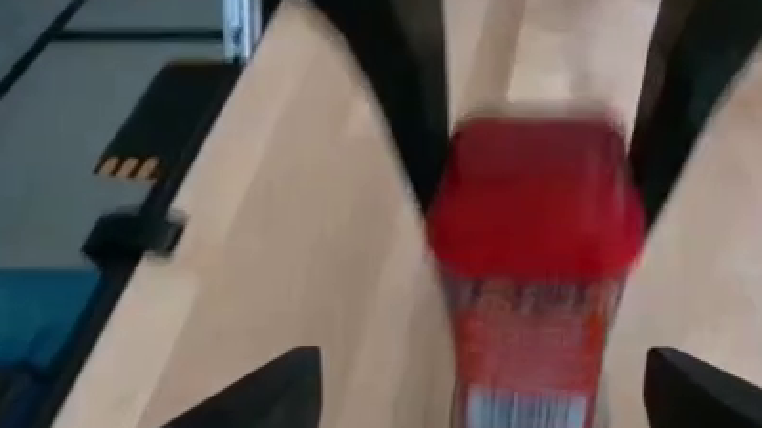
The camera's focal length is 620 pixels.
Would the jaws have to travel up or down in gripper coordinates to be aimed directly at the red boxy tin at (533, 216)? up
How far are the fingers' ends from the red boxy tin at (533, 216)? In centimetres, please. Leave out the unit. 3.6
